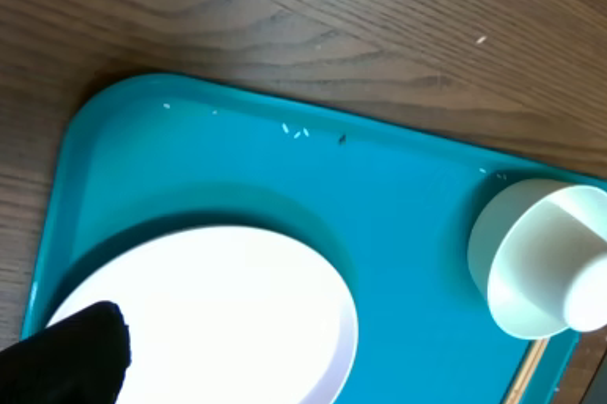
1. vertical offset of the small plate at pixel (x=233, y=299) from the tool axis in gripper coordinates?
down: 144 millimetres
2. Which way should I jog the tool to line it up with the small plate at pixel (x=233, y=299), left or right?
left
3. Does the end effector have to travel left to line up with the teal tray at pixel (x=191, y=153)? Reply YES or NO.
YES
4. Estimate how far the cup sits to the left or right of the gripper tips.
right: 111 millimetres
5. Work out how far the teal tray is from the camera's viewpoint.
279 millimetres
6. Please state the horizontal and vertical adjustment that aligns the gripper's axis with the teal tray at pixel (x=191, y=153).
left: 99 millimetres, then down: 52 millimetres
